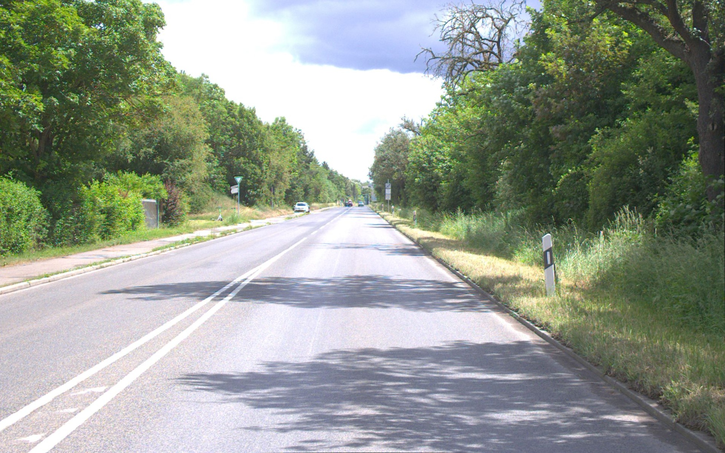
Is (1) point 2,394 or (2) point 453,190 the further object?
(2) point 453,190

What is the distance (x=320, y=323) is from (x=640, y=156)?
49.0ft

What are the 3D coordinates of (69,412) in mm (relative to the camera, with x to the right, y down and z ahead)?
(-2120, 1384, 9433)

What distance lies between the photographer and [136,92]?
43.5 meters

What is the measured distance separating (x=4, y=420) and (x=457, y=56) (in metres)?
35.7

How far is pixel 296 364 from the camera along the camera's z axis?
12.3m

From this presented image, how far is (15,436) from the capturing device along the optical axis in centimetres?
845

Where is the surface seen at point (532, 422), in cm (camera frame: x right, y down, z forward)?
(124, 143, 928)

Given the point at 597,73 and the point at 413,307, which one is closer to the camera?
the point at 413,307

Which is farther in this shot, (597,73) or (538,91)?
(538,91)

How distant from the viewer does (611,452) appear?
26.8 ft

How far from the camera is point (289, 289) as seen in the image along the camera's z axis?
22.6 meters

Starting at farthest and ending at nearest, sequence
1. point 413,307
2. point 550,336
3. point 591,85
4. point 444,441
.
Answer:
point 591,85 → point 413,307 → point 550,336 → point 444,441

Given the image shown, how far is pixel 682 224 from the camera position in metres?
23.4

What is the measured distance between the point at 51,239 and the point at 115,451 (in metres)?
35.5

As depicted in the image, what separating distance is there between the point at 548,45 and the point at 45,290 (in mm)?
20139

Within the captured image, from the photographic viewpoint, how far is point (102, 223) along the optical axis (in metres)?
48.4

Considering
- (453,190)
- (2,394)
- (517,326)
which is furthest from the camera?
(453,190)

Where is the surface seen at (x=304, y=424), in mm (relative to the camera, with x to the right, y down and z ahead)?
(-391, 1405, 9049)

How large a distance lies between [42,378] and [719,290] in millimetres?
8206

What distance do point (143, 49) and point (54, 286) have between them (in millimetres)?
18367

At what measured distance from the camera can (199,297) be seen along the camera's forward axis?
820 inches

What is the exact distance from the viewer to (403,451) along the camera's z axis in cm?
813
